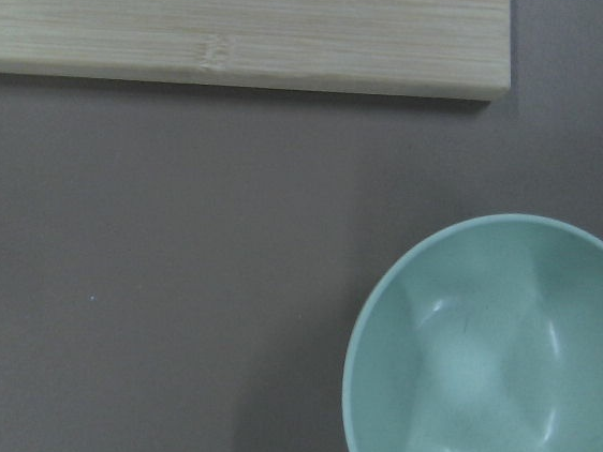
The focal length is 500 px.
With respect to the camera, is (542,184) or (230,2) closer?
(230,2)

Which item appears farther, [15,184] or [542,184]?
[542,184]

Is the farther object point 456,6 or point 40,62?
point 456,6

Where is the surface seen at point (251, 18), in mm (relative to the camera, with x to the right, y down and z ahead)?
(-22, -94, 223)

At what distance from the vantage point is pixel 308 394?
9.11 inches

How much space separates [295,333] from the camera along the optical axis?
0.763 ft

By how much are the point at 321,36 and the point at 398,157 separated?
67 millimetres

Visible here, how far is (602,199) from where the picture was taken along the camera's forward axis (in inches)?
9.94

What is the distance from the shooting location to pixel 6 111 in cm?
22.5

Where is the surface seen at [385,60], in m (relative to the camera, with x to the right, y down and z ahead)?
(0.038, -0.076, 0.229)

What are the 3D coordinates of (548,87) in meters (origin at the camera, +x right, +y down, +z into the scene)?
(0.124, -0.070, 0.254)

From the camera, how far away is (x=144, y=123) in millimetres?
231

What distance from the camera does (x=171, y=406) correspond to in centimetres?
22.5

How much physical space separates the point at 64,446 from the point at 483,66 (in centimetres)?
25.6

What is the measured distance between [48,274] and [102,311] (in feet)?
0.10

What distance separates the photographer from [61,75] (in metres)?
0.22

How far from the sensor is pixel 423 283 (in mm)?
217

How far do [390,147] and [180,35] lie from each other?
110 millimetres

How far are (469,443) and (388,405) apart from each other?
4.4 centimetres

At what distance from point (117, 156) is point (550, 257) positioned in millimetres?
196

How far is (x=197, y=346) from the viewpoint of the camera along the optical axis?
22.8cm
